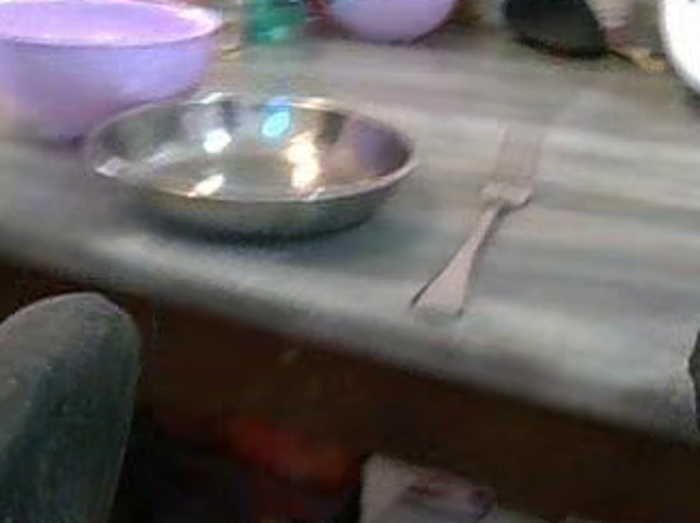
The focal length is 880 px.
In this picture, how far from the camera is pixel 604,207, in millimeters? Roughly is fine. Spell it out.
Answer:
Four hundred fifty-six millimetres
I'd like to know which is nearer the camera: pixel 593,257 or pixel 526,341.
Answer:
Pixel 526,341
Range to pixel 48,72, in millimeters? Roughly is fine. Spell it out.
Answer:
Four hundred fifty-nine millimetres
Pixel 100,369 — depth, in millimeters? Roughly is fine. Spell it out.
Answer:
Eighty-six millimetres
